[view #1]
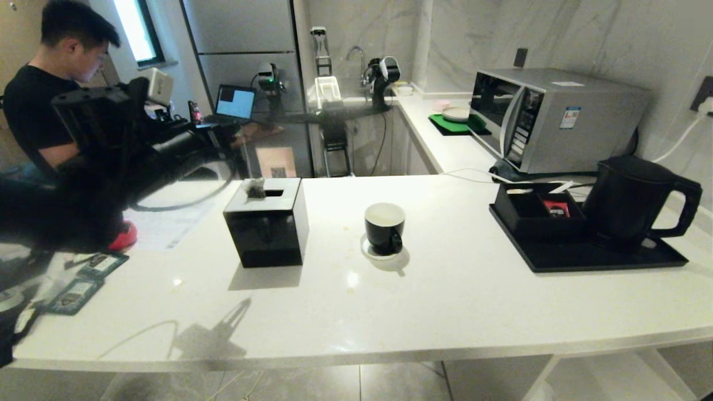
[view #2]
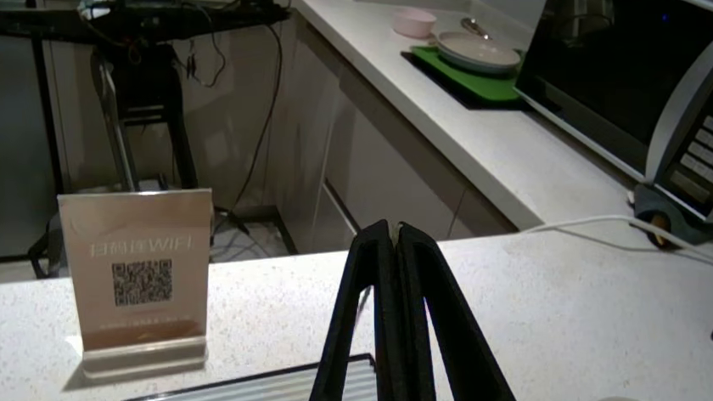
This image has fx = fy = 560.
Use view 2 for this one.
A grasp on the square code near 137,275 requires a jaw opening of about 4.4 centimetres.
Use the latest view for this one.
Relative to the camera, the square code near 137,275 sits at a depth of 42.5 centimetres.
